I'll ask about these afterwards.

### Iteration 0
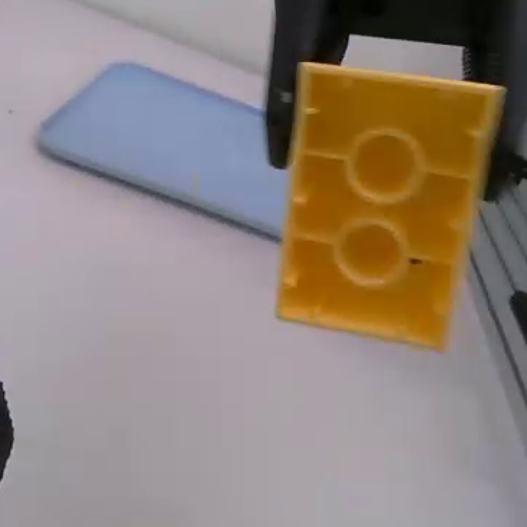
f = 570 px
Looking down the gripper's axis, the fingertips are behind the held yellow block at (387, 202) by 1.6 centimeters.
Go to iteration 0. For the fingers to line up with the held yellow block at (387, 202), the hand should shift 1.8 centimeters to the right.

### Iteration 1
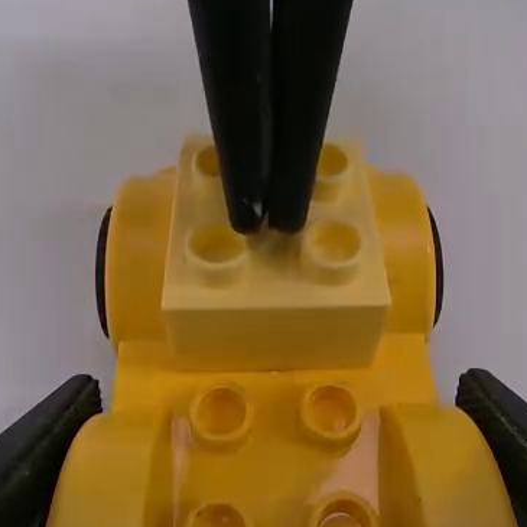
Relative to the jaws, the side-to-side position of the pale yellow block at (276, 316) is 0.1 centimeters to the left.
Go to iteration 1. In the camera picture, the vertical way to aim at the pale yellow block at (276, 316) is up.

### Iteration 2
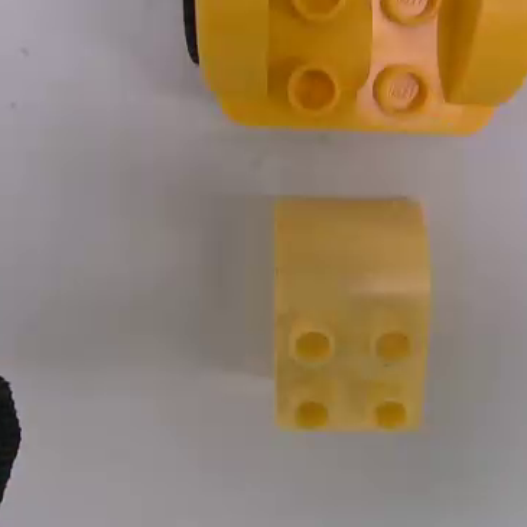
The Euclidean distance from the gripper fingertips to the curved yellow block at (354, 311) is 2.5 centimeters.
